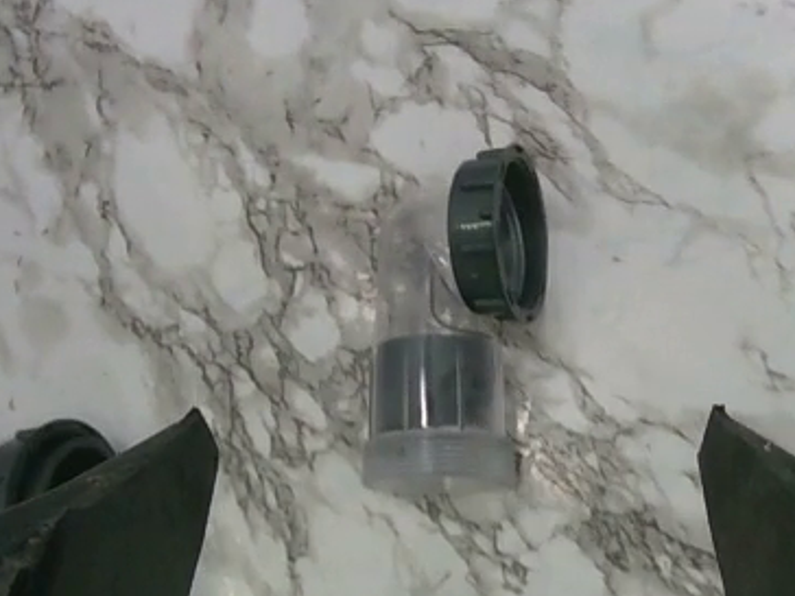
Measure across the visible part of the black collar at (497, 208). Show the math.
Actual span ~ 6.3 cm
Edges: (497, 149), (497, 317)
Span in the image = 317 - 149 = 168 px
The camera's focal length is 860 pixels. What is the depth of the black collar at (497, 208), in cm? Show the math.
Depth = focal length * actual span / span in the image = 860 * 6.3 / 168 = 32.2 cm
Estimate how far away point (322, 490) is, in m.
0.353
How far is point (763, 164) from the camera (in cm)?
36.4
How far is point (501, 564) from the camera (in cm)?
33.9
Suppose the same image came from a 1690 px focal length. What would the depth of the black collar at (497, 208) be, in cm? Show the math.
Depth = focal length * actual span / span in the image = 1690 * 6.3 / 168 = 63.4 cm
